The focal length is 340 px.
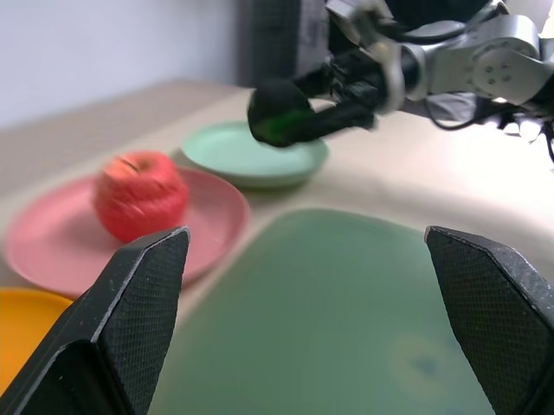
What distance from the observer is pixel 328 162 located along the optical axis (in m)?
0.477

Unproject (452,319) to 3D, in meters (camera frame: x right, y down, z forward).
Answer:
(0.045, 0.029, 0.087)

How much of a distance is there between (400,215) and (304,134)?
0.505 ft

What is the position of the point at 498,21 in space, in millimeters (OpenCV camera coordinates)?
(193, -164, 295)

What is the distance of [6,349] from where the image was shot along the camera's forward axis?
196mm

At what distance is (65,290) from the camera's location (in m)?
0.223

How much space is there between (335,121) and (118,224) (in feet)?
0.628

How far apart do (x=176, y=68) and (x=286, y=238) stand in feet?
2.258

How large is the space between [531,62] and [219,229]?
0.305 metres

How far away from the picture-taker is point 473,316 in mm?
78

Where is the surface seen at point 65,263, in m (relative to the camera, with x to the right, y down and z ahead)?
(-0.164, 0.042, 0.261)

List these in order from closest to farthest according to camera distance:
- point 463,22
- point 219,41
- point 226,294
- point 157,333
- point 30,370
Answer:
point 30,370 → point 157,333 → point 226,294 → point 463,22 → point 219,41

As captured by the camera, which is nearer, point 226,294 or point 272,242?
point 226,294

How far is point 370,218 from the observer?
358 millimetres

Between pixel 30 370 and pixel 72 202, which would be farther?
pixel 72 202

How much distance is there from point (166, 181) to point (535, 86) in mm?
326

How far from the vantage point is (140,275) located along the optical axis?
0.070 meters

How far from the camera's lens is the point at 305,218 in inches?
13.84

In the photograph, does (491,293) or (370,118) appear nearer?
(491,293)

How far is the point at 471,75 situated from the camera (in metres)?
0.306

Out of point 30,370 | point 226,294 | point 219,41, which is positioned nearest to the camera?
point 30,370

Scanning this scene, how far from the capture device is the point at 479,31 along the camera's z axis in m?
0.299

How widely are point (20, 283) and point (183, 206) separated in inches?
5.10
